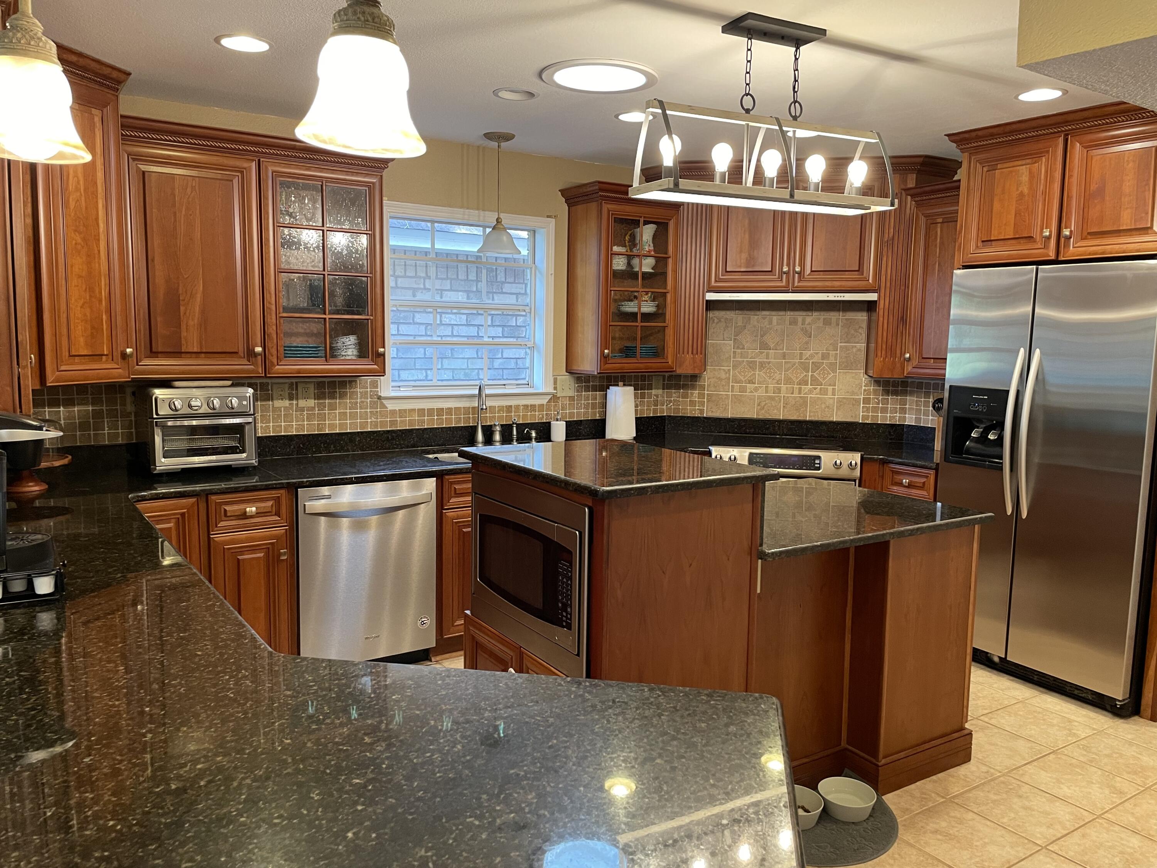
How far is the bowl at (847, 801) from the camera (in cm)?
276.4
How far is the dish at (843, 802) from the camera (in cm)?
276.4
